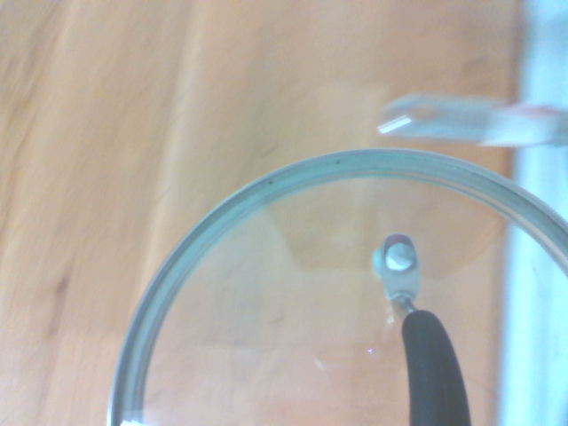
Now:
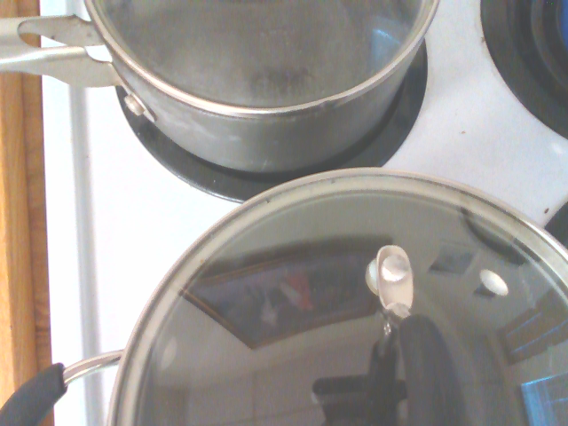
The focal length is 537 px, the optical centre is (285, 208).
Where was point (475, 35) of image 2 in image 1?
out of view
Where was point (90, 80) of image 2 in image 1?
out of view
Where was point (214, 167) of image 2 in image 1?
out of view
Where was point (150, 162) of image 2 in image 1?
out of view
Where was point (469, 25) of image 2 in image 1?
out of view
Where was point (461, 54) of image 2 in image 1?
out of view
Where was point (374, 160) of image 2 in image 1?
out of view
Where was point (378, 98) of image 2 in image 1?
out of view
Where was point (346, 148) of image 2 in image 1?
out of view
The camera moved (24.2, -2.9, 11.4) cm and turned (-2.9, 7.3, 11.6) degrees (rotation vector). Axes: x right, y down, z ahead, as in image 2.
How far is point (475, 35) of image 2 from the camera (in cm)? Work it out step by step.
Same point in image 1: out of view, so can't triangulate
Depth ~ 35.3 cm
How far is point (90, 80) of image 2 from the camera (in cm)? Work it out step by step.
Same point in image 1: out of view, so can't triangulate
Depth ~ 27.8 cm
